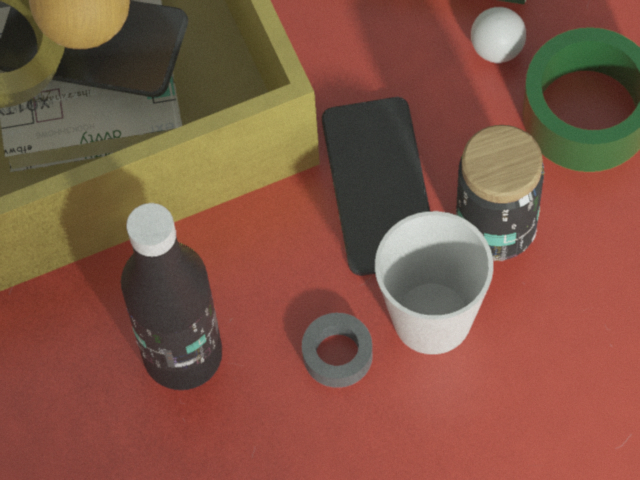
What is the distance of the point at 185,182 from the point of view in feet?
5.353

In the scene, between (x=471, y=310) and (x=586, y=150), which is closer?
(x=471, y=310)

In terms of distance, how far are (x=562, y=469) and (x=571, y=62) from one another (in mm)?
324

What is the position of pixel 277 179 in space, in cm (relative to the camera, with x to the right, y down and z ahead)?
(-3.3, -4.6, 169.1)

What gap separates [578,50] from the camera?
5.549 ft

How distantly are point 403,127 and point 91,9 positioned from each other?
26.2 cm

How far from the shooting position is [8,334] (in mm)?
1649

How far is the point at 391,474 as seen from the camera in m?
1.595

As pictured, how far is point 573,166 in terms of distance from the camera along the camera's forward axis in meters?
1.683

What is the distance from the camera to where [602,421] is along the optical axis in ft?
5.270

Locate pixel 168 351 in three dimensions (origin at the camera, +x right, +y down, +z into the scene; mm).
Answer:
(-107, 78, 1554)

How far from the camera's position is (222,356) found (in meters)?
1.637

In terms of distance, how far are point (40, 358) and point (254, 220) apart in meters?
0.193

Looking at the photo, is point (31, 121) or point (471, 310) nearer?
point (471, 310)

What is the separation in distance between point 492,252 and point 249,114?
21.3 centimetres

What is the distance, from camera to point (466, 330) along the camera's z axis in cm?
160.7
